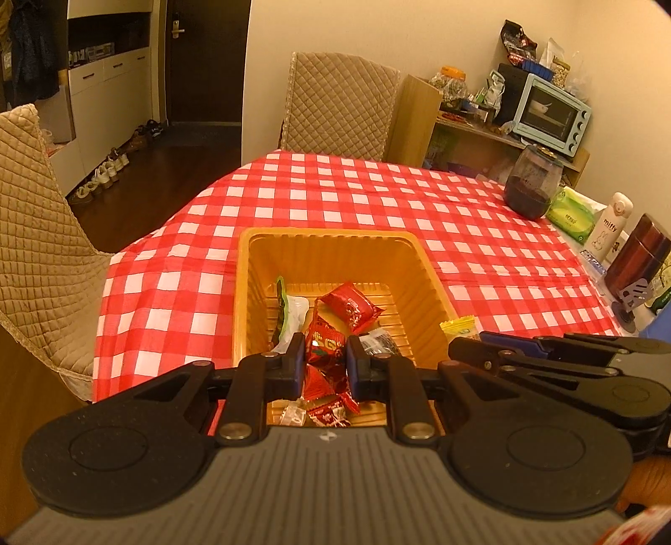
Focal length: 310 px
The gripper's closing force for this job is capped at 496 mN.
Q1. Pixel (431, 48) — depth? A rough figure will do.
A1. Roughly 112 cm

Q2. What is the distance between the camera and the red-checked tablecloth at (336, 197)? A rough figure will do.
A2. Roughly 55 cm

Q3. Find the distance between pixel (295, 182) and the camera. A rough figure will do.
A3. Roughly 57 cm

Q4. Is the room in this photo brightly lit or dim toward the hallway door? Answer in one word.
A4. Dim

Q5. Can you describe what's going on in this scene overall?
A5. A black gripper is reaching over a dining table, with its jaws around a red-wrapped item above an orange basket of small packets. Quilted beige chairs stand around the table, and bottles and other household items sit along the right side. A dark door and a white cabinet with shoes beside it are in the background.

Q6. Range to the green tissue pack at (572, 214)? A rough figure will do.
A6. Roughly 62 cm

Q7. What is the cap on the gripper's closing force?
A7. 496 mN

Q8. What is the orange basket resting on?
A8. It is resting on the table covered with a red and white checked cloth.

